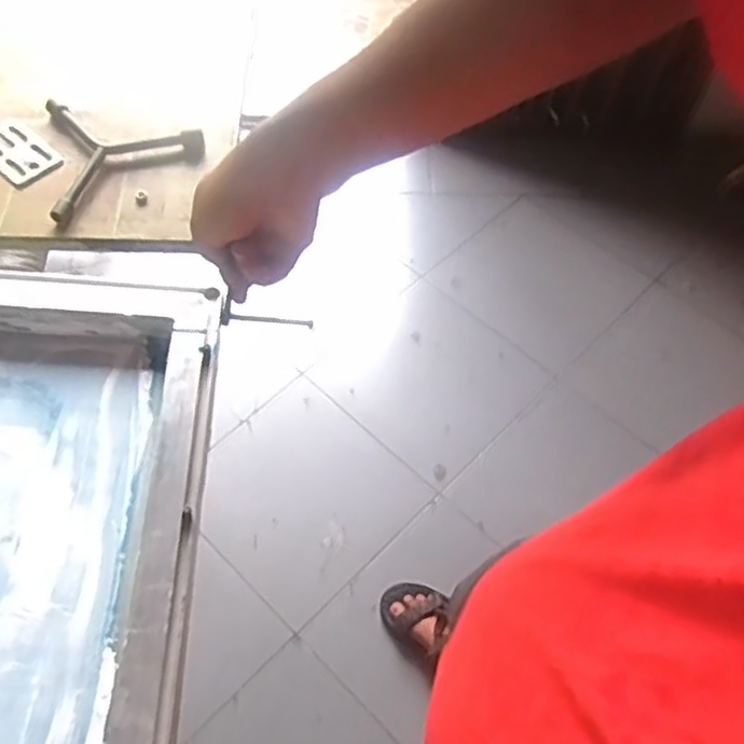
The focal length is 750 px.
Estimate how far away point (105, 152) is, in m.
0.694
